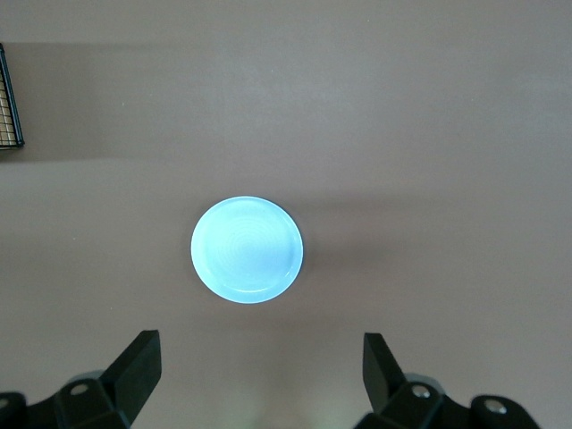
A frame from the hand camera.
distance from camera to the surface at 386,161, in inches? 21.9 inches
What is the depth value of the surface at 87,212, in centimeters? 58.7 centimeters
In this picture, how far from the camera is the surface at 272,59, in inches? 20.8 inches
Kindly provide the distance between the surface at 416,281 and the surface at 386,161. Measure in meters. 0.216 meters
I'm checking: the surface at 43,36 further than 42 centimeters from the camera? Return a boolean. true
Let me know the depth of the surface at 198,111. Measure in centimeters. 54.7 centimeters
